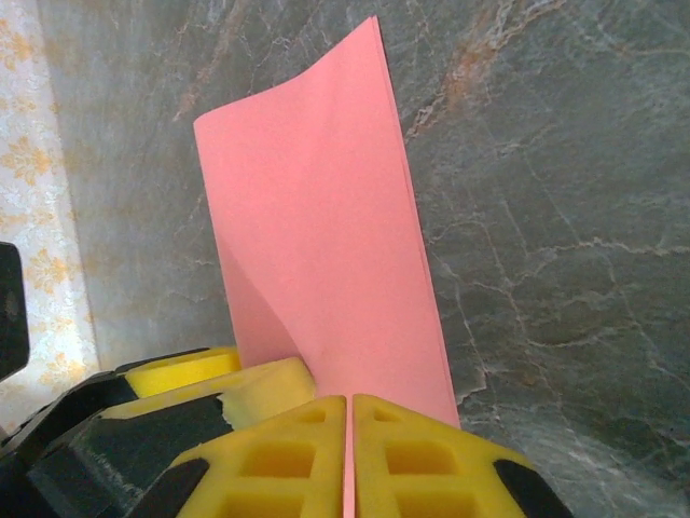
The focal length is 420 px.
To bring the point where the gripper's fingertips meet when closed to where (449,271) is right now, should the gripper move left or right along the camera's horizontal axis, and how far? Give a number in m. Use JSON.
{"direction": "right", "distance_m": 0.025}

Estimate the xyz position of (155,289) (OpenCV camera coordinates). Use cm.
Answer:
(-13.9, 2.5, 30.2)

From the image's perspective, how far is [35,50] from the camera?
1.755ft

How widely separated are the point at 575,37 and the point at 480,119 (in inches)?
0.93

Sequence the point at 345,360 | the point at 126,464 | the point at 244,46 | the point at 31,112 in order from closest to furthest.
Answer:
the point at 126,464 < the point at 345,360 < the point at 244,46 < the point at 31,112

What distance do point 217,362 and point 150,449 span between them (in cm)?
6.9

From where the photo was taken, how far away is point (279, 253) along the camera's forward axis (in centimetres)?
16.4

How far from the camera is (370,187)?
12.4 centimetres

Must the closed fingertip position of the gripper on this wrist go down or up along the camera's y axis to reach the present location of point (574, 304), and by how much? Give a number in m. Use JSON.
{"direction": "up", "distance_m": 0.025}

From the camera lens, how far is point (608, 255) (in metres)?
0.080

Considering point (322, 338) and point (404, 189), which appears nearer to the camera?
point (404, 189)

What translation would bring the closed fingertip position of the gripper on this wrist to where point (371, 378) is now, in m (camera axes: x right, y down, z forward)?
(0.007, 0.004, 0.042)

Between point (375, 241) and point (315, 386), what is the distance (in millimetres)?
63

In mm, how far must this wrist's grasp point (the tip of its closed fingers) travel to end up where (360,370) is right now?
45

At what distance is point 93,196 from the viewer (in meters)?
0.418

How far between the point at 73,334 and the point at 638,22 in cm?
67.1

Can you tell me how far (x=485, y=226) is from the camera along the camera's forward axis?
0.324 feet

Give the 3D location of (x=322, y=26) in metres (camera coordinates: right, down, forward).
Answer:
(-0.008, -0.071, 0.130)

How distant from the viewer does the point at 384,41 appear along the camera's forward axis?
0.113 m

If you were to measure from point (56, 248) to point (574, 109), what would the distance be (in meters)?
0.639

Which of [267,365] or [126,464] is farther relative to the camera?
[267,365]

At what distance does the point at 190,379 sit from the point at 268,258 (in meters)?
0.061

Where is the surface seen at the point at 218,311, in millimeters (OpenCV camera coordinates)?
(-70, 30, 223)

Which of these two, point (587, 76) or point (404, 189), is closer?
point (587, 76)

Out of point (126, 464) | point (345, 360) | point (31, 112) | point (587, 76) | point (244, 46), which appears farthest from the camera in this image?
point (31, 112)

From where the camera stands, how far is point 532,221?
0.090 metres

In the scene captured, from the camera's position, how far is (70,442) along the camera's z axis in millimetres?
107
